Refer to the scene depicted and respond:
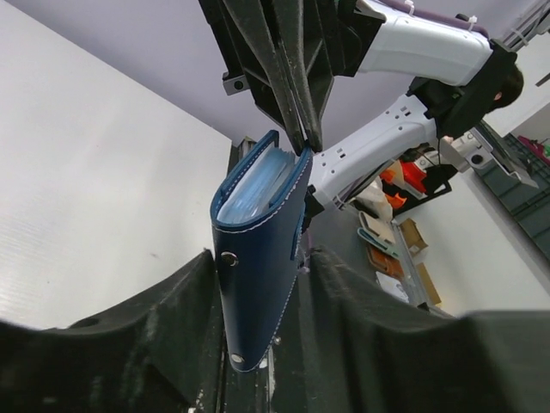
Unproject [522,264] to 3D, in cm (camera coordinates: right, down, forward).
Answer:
(158.9, 34.9, 215.8)

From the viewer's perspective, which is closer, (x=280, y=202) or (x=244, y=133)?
(x=280, y=202)

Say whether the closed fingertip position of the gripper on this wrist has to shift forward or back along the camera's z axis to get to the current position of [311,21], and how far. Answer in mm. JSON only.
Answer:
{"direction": "forward", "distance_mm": 37}

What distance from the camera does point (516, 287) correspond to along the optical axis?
2133 mm

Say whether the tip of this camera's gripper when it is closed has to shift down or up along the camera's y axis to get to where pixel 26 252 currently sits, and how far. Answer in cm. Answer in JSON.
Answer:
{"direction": "down", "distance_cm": 2.4}

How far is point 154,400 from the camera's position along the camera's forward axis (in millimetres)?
65

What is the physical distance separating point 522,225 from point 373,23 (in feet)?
8.140

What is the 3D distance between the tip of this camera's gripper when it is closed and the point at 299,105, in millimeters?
69

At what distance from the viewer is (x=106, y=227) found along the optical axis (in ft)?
1.383

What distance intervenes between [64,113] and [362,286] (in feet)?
1.826

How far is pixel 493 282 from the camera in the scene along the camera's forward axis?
225.3 centimetres

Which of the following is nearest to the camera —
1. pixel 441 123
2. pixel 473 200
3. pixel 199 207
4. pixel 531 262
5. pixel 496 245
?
pixel 441 123

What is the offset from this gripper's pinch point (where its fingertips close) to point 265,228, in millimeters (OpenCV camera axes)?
(2, -13, -33)

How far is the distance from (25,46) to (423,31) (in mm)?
596

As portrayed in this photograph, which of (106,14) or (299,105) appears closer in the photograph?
(299,105)

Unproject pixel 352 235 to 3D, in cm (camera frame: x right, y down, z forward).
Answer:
(18.9, 6.2, 84.4)

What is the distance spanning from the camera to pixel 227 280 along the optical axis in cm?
12.4

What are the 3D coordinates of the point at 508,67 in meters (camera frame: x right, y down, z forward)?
(0.271, -0.168, 0.390)

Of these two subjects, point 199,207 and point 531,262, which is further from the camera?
point 531,262

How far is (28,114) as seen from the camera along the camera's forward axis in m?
0.456

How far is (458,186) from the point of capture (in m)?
2.720

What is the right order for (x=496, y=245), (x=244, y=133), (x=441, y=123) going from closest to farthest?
(x=441, y=123) < (x=244, y=133) < (x=496, y=245)

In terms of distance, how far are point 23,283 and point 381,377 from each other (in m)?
0.387

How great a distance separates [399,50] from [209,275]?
0.332 metres

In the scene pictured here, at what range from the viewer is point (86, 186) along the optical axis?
0.441 metres

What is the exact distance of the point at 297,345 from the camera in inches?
19.55

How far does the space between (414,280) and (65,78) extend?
2.920 ft
